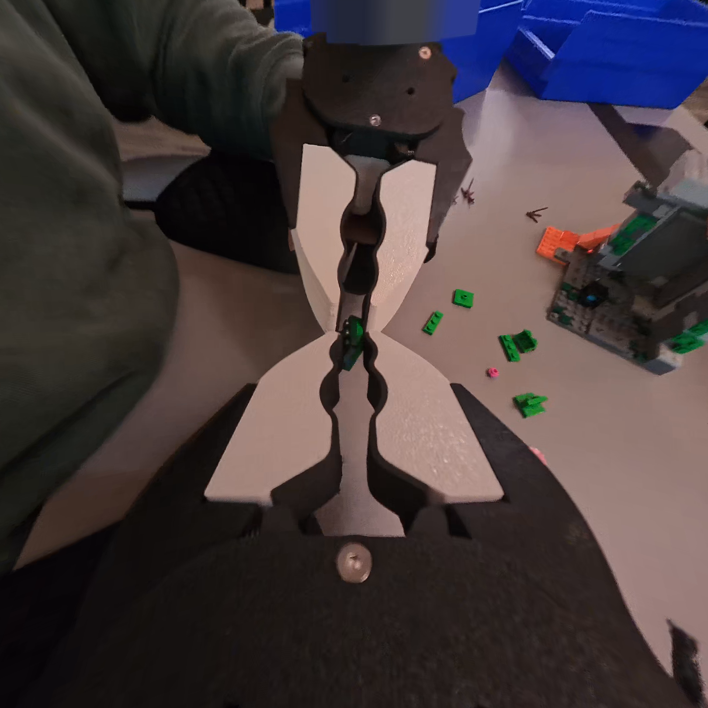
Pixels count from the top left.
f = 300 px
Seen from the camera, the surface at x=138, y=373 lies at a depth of 7 inches.
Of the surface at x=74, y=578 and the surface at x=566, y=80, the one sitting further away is the surface at x=566, y=80.
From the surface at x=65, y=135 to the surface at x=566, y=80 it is 26 inches.
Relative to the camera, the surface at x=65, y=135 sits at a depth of 7 inches.
